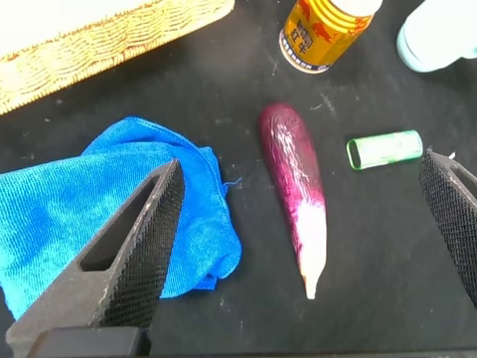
> What does the eggplant measure lengthwise, in centimeters? Format: JSON
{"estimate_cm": 14.9}
> will need to grip the eggplant, how wide is it
I need it in centimeters. Format: JSON
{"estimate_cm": 3.5}
> From this vantage point, how far off is the yellow can, in centimeters? Format: JSON
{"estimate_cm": 28.2}
> Let me know the depth of the eggplant. I need it in centimeters. Format: JSON
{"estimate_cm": 26.9}
